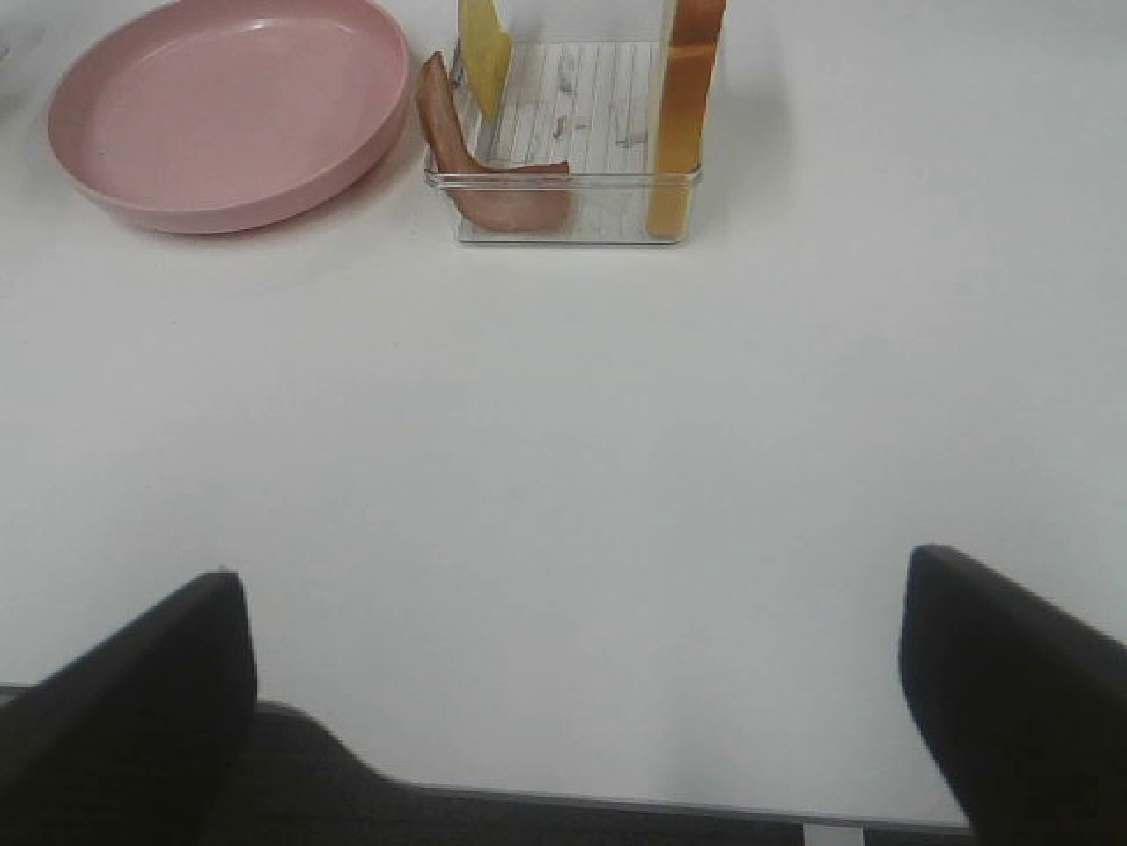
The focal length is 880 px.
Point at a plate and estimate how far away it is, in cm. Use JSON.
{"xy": [220, 115], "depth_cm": 51.4}
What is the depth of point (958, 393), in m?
0.381
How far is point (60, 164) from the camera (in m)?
0.458
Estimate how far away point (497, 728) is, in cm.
31.7
